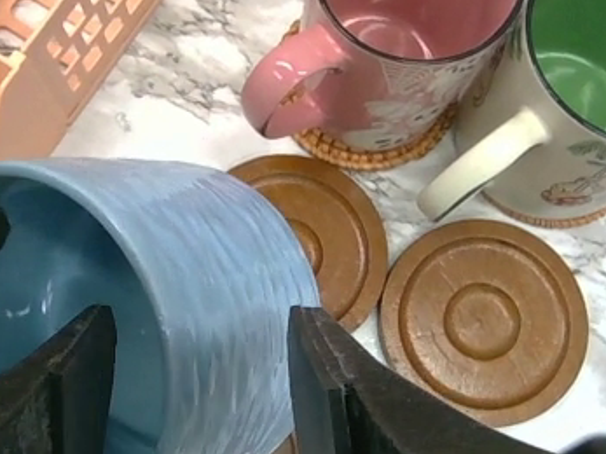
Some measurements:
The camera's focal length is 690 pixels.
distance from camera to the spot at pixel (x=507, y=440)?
~7.8 cm
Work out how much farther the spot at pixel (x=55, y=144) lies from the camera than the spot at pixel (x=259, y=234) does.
~20.0 cm
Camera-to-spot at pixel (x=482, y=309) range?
~37.8 cm
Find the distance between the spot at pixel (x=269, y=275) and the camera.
~17.1 cm
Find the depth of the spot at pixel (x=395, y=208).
~39.2 cm
